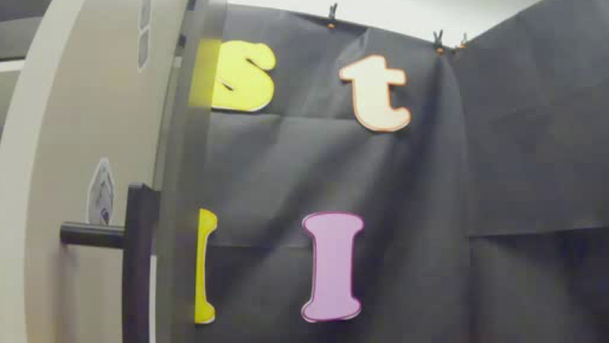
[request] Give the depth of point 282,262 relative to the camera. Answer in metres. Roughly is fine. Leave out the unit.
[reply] 0.85
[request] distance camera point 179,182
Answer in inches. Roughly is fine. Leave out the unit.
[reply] 14
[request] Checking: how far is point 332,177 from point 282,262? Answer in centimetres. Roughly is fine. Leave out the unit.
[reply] 27
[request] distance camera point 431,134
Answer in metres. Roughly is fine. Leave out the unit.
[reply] 1.01
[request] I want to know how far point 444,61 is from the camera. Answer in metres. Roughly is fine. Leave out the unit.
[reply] 1.09
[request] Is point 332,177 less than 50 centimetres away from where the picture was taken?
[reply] No
